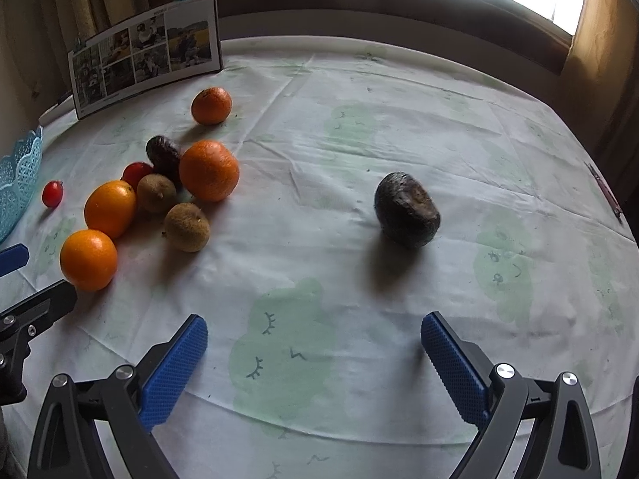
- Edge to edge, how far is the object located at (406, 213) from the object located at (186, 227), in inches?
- approximately 3.4 inches
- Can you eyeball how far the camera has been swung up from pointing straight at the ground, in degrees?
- approximately 35°
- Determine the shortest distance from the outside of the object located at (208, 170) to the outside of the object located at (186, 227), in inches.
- approximately 0.5 inches
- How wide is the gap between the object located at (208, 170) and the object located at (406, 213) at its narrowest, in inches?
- approximately 3.1 inches
